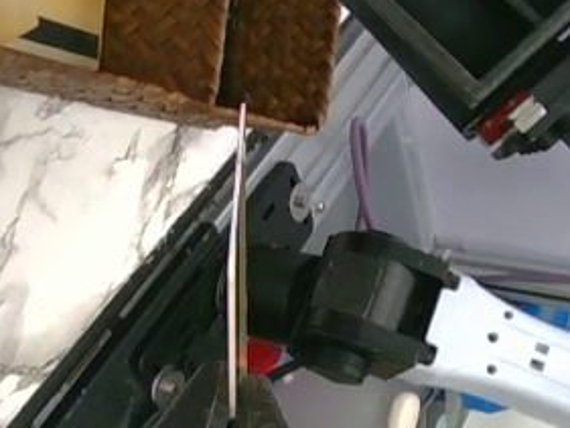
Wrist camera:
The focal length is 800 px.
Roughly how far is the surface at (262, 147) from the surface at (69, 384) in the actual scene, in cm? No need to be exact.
~22 centimeters

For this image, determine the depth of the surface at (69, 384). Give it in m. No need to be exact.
~0.43 meters

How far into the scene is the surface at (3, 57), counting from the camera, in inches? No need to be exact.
~11 inches

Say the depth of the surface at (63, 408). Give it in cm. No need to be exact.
~43 centimeters

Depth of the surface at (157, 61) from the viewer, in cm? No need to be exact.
~40 centimeters

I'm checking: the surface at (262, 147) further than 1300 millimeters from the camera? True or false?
false

